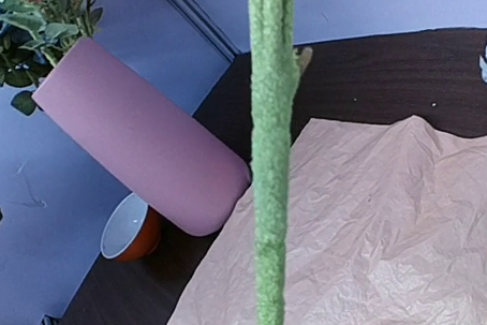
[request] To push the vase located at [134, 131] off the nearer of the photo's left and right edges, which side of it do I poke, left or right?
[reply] right
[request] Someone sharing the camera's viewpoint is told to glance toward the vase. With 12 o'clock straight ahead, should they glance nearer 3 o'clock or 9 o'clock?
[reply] 9 o'clock
